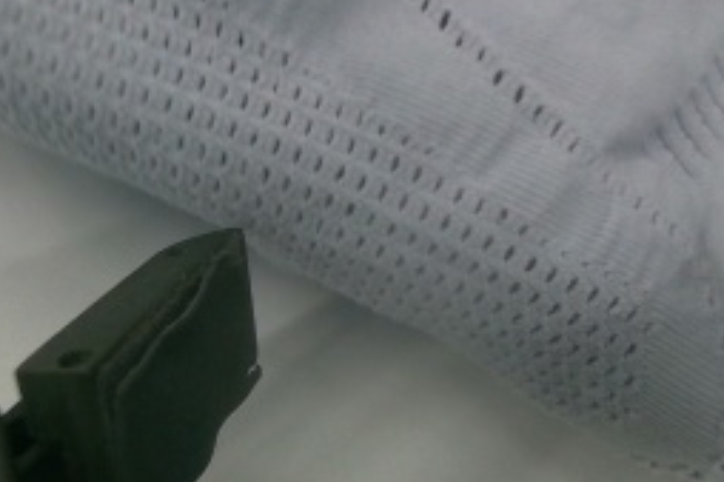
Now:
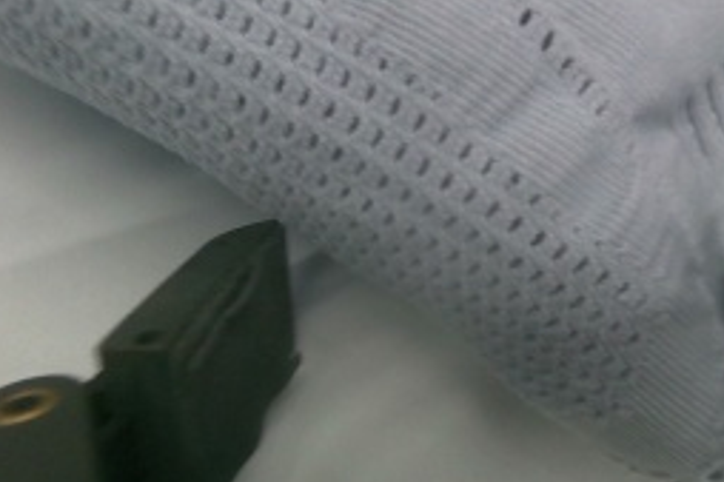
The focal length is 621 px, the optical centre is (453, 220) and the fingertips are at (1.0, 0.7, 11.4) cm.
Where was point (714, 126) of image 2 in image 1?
[691, 151]
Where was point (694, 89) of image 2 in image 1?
[661, 120]
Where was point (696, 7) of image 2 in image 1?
[652, 50]
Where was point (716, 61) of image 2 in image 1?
[680, 94]
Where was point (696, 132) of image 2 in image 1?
[676, 157]
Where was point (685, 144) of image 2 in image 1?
[667, 168]
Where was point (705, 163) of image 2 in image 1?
[693, 184]
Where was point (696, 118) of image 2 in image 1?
[672, 145]
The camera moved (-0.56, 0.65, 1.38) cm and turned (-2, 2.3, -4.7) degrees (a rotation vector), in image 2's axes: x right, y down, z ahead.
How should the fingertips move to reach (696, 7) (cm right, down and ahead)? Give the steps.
In image 1: (652, 50)
Lens distortion: small
Without the rotation = (652, 50) rotated by (2, -2.3, 4.7) degrees = (641, 45)
Parallax in x = 641 - 696 = -55 px
Pixels from centre = 641 - 453 = 188 px
Depth = (focal length * move right - pixels from centre * move ahead) / parallax = (621 * (-0.56) - 188 * 1.38) / (-55) = (-347.76 - 259.44) / (-55) = -607.2 / (-55) = 11.0 cm
Right of the camera = (x - centre x) * depth / focal length = (696 - 453) * 11.0 / 621 = 4.3 cm
Down from the camera = (y - centre y) * depth / focal length = (7 - 220) * 11.0 / 621 = -3.8 cm
From the fingertips = (right, down, depth) - fingertips = (4.3, -3.8, 11.0) - (1.0, 0.7, 11.4) = (3.3, -4.5, -0.4) cm
Is that point where the fingertips would close? no
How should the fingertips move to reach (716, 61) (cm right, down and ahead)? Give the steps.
In image 1: (680, 94)
Lens distortion: small
Without the rotation = (680, 94) rotated by (2, -2.3, 4.7) degrees = (664, 91)
Parallax in x = 664 - 716 = -52 px
Pixels from centre = 664 - 453 = 211 px
Depth = (focal length * move right - pixels from centre * move ahead) / parallax = (621 * (-0.56) - 211 * 1.38) / (-52) = (-347.76 - 291.18) / (-52) = -638.94 / (-52) = 12.3 cm
Right of the camera = (x - centre x) * depth / focal length = (716 - 453) * 12.3 / 621 = 5.2 cm
Down from the camera = (y - centre y) * depth / focal length = (61 - 220) * 12.3 / 621 = -3.1 cm
From the fingertips = (right, down, depth) - fingertips = (5.2, -3.1, 12.3) - (1.0, 0.7, 11.4) = (4.2, -3.8, 0.9) cm
Is that point where the fingertips would close? no
